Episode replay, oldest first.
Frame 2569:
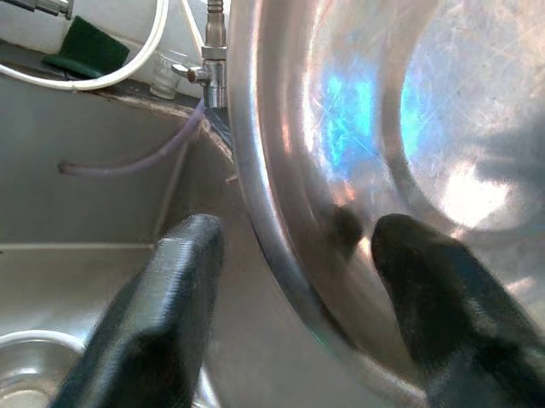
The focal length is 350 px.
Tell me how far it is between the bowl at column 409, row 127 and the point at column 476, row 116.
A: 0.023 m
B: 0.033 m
A
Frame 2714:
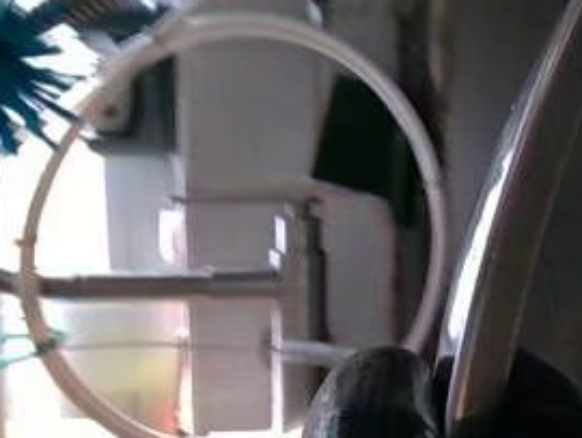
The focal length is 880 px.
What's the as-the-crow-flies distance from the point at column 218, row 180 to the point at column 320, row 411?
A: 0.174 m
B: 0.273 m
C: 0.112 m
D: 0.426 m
D
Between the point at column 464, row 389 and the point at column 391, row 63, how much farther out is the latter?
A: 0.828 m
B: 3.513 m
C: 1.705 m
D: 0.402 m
D
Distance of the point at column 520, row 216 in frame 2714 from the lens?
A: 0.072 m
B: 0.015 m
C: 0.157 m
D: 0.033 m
A
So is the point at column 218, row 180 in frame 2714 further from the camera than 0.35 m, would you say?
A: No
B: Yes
B
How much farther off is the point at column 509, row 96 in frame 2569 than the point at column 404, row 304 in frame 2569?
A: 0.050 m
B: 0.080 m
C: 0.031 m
C
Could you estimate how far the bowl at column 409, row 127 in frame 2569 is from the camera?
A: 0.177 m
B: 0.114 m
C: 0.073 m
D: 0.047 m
B
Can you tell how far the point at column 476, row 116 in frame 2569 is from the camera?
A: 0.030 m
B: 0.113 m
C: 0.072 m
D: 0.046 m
B
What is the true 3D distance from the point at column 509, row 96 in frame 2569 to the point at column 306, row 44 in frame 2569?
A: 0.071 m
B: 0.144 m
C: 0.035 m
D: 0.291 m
A
